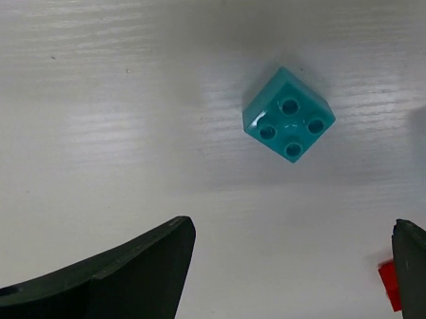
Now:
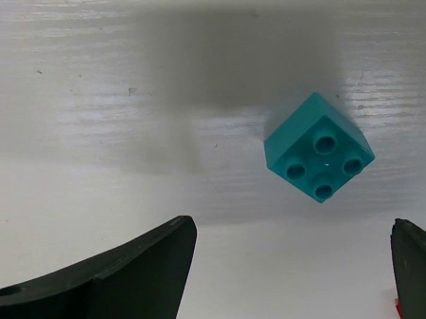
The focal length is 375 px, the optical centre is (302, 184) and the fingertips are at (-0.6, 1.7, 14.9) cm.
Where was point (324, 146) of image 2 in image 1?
[289, 109]
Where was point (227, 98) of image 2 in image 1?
[209, 74]
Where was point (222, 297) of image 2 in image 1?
[218, 264]
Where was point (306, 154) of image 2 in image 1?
[275, 117]
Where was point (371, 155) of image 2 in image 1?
[332, 117]
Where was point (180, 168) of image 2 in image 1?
[173, 138]
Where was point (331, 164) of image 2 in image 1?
[298, 126]
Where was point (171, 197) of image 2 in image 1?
[166, 166]
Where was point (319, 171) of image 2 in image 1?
[288, 132]
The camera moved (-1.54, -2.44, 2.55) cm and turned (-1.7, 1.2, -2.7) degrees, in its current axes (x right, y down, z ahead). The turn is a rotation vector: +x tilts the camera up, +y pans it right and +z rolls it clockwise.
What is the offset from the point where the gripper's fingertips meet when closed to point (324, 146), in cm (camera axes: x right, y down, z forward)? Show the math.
Same point in image 1: (289, 109)
Lens distortion: small
Without the rotation = (289, 109) rotated by (1.7, -1.2, 2.7) degrees = (285, 97)
Parallax in y = 97 − 146 = -49 px
Pixels from centre = 97 − 184 = -87 px
Depth = (focal length × move down − pixels from centre × move ahead) ÷ parallax = (375 × (-2.44) − (-87) × 2.55) ÷ (-49) = (-915 − (-221.85)) ÷ (-49) = -693.15 ÷ (-49) = 14.1 cm
Right of the camera = (x − centre x) × depth ÷ focal length = (324 − 302) × 14.1 ÷ 375 = 0.8 cm
Down from the camera = (y − centre y) × depth ÷ focal length = (146 − 184) × 14.1 ÷ 375 = -1.4 cm
From the fingertips = (right, down, depth) − fingertips = (0.8, -1.4, 14.1) − (-0.6, 1.7, 14.9) = (1.4, -3.1, -0.8) cm
Between the fingers? no
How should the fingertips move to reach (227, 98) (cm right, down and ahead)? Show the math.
Same point in image 1: (209, 74)
Lens distortion: small
Without the rotation = (209, 74) rotated by (1.7, -1.2, 2.7) degrees = (205, 57)
Parallax in y = 57 − 98 = -41 px
Pixels from centre = 57 − 184 = -127 px
Depth = (focal length × move down − pixels from centre × move ahead) ÷ parallax = (375 × (-2.44) − (-127) × 2.55) ÷ (-41) = (-915 − (-323.85)) ÷ (-41) = -591.15 ÷ (-41) = 14.4 cm
Right of the camera = (x − centre x) × depth ÷ focal length = (227 − 302) × 14.4 ÷ 375 = -2.9 cm
Down from the camera = (y − centre y) × depth ÷ focal length = (98 − 184) × 14.4 ÷ 375 = -3.3 cm
From the fingertips = (right, down, depth) − fingertips = (-2.9, -3.3, 14.4) − (-0.6, 1.7, 14.9) = (-2.3, -5.0, -0.5) cm
Between the fingers? no
